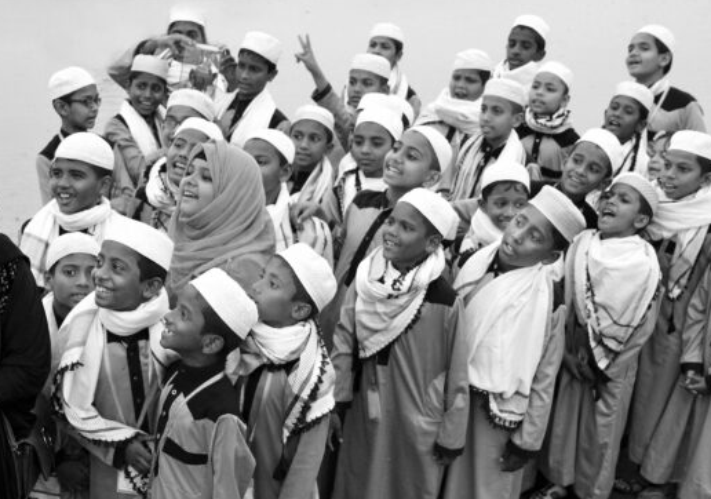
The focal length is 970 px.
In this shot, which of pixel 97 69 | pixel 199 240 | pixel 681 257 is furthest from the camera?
pixel 97 69

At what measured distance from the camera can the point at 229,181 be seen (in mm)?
3583

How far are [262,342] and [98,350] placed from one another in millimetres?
541

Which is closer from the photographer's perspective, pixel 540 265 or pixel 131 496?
pixel 131 496

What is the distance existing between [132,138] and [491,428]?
9.42ft

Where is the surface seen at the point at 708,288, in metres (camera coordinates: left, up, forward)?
(-1.53, -0.17, 4.37)

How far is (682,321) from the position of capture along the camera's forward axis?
15.0 feet

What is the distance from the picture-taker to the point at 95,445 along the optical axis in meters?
3.06

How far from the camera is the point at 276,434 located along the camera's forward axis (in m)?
3.16

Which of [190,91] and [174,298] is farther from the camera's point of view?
[190,91]

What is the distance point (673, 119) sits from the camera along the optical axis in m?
5.87

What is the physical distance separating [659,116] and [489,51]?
11631 mm

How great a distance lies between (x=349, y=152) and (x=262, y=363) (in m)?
2.66

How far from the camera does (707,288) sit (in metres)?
4.37

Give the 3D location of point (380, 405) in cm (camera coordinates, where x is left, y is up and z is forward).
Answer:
(-9, -60, 375)

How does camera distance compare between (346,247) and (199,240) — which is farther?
(346,247)

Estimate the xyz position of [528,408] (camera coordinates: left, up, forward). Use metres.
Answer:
(-0.67, -0.62, 3.86)

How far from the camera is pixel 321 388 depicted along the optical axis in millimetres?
3119

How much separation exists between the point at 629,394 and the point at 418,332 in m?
1.34

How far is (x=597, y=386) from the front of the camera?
4.32 metres

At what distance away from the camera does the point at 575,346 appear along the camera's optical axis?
432cm

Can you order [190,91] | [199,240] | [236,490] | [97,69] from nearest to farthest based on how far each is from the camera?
[236,490] < [199,240] < [190,91] < [97,69]

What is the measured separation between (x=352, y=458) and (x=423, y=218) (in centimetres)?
108
